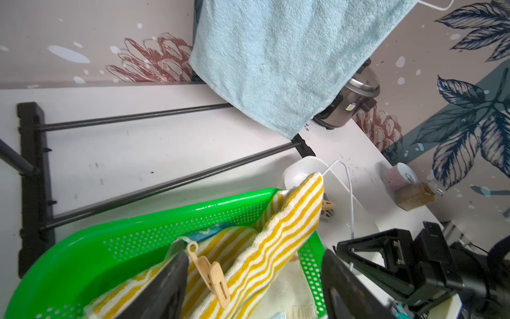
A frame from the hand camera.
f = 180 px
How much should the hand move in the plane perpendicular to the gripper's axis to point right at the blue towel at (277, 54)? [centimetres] 4.7 cm right and 9.5 cm up in the gripper's own frame.
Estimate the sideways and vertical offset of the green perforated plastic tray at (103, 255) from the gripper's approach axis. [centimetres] To line the gripper up with the green perforated plastic tray at (103, 255) in its own frame, it should move 20.3 cm left and 13.3 cm down.
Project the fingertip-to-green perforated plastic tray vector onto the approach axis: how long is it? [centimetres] Roughly 9.7 cm ahead of the tips.
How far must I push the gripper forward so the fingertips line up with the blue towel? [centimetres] About 34.2 cm.
